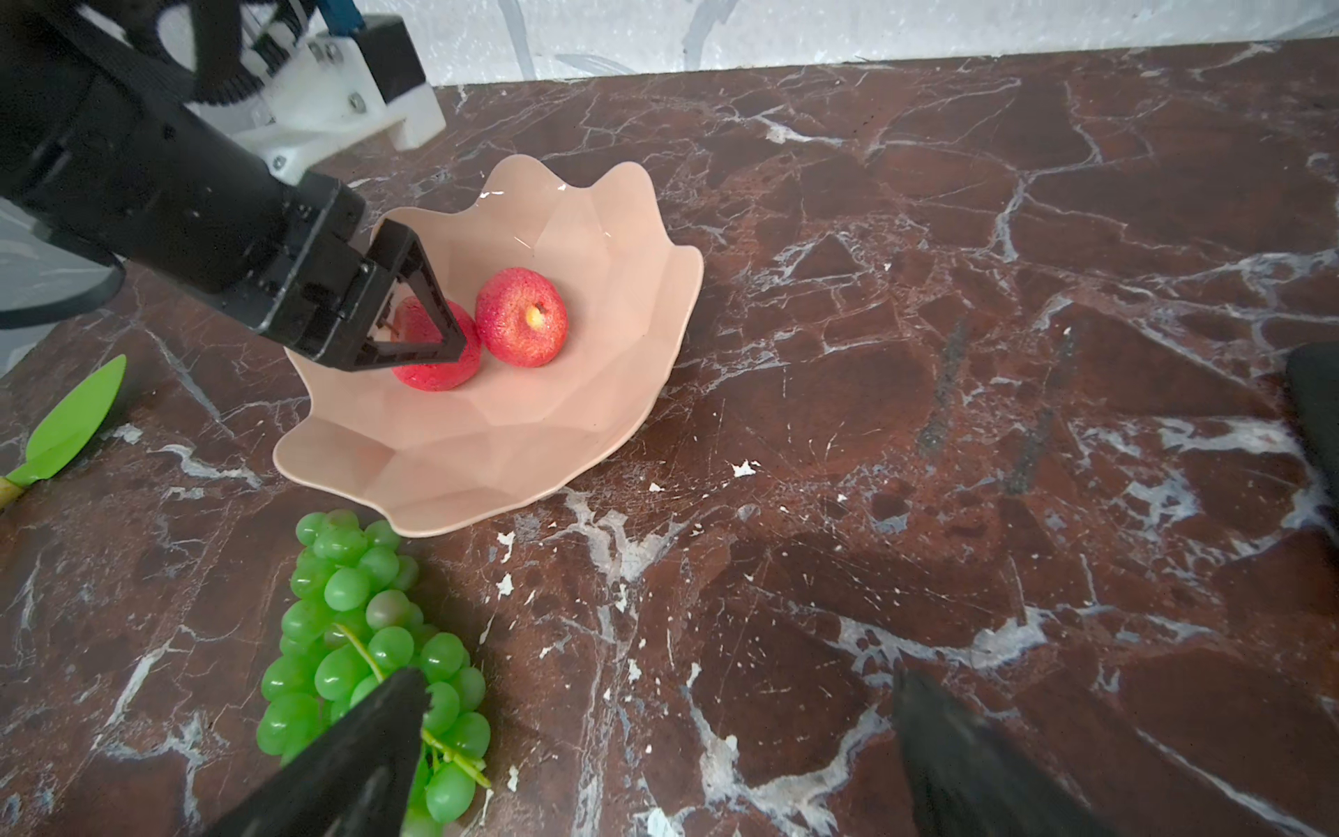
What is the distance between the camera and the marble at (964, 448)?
The marble at (964, 448) lies at roughly 0.244 metres from the camera.
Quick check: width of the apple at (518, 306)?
From the image, the width of the apple at (518, 306) is estimated at 0.054 metres.
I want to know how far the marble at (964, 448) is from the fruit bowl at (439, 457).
The 3D distance between the marble at (964, 448) and the fruit bowl at (439, 457) comes to 0.289 metres.
